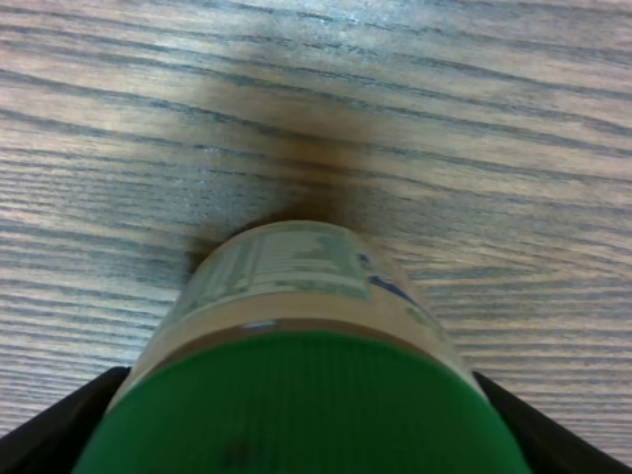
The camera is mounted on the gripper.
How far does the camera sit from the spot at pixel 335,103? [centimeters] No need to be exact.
around 11 cm
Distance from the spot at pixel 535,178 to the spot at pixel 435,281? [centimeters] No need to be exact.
around 4 cm
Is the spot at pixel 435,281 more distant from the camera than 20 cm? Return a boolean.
false
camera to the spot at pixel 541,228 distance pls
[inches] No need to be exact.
around 5 in
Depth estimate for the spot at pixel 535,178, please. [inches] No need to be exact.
around 4 in
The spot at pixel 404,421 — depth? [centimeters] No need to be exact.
around 5 cm
